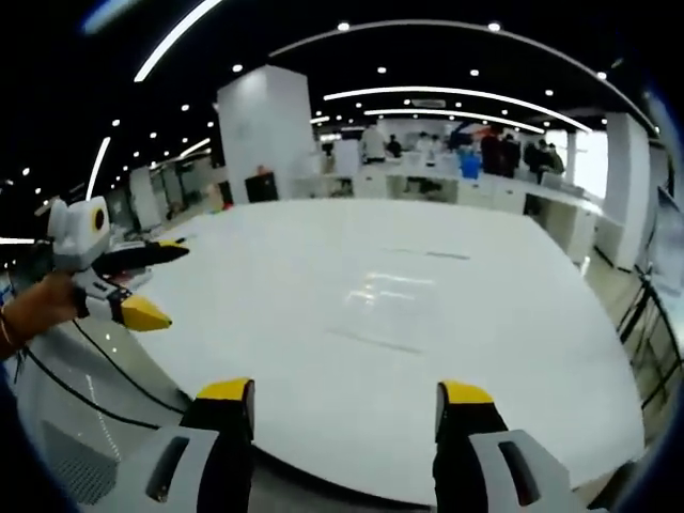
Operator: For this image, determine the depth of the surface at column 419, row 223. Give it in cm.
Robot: Somewhere near 82.1 cm.
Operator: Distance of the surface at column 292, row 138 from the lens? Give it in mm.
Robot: It's roughly 2470 mm from the lens.
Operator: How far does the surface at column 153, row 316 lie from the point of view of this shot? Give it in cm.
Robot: The camera is 12.9 cm from the surface at column 153, row 316.
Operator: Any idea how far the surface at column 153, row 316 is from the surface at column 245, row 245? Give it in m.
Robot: Just about 0.715 m.
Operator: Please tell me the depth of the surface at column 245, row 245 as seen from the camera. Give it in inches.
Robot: Roughly 31.3 in from the viewpoint.
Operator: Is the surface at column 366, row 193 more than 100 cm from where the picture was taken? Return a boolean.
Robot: true
